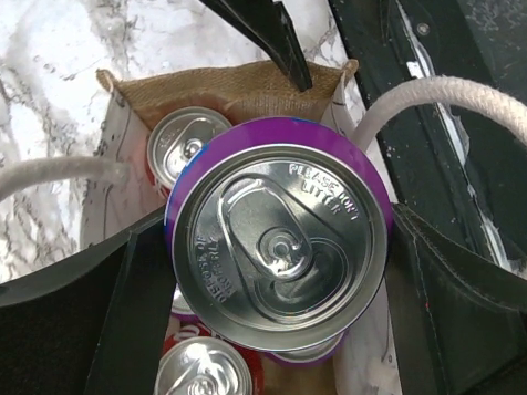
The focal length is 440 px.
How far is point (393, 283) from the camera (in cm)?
13.0
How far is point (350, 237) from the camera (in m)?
0.112
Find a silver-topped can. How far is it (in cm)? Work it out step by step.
Position in the image: (181, 135)
Opposite edges: (149, 174), (208, 109)
Span in pixels = sqrt((208 - 149)^2 + (174 - 109)^2) = 88 px
True span: about 5.2 cm
Depth = focal length * true span / span in pixels = 440 * 5.2 / 88 = 26.0 cm
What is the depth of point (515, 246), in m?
0.373
